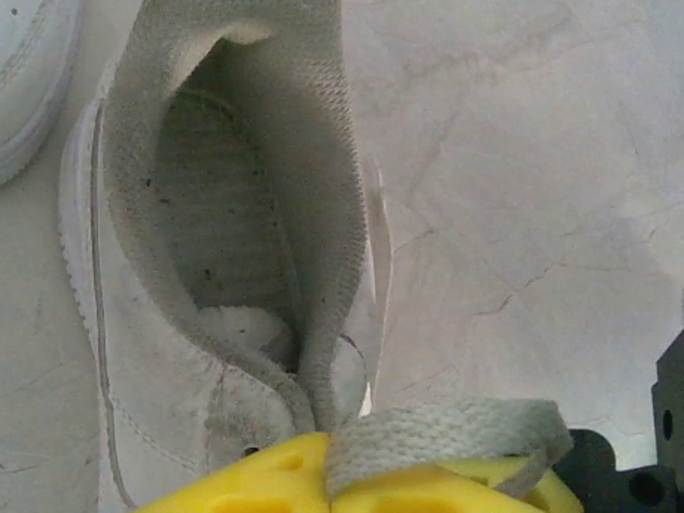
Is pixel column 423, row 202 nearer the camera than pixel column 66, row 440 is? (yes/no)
No.

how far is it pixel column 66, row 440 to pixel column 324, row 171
12.0 centimeters.

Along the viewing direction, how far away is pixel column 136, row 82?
12.0 centimeters.

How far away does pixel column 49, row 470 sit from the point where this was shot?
18.2 centimeters.

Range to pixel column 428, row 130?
29.1 centimeters.

